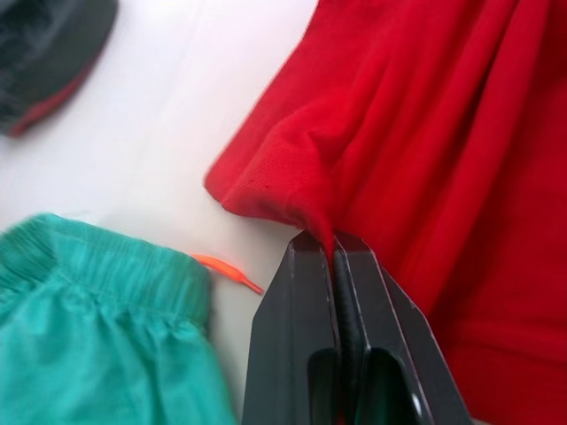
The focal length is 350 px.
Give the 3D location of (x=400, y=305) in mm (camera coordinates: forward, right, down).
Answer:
(64, 21, 17)

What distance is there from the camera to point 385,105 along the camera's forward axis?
0.11 m

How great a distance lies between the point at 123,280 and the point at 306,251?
89 mm

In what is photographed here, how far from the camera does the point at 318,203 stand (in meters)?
0.08

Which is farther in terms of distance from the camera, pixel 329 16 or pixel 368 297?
pixel 329 16

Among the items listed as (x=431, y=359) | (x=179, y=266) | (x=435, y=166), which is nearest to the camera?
(x=431, y=359)

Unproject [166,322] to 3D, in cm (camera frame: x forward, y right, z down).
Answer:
(12.3, -4.2, 3.9)

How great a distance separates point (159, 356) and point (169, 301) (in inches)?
0.73

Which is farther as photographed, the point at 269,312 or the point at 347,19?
the point at 347,19

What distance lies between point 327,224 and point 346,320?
0.02 meters

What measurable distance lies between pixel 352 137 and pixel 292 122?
0.02 meters

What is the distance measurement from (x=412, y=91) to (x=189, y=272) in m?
0.10

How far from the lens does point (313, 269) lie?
68mm

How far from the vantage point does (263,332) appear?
0.06 meters

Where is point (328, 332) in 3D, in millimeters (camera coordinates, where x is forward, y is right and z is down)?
(58, 7, 20)

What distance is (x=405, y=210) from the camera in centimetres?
9.4

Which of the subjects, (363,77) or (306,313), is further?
(363,77)

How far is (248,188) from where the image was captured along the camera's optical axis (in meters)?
0.10

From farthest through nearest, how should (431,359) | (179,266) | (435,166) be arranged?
(179,266), (435,166), (431,359)

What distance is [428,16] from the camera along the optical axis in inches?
4.30

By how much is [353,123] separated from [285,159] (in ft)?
0.09

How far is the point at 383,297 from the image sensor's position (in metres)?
0.06

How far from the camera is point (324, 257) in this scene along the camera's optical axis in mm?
71
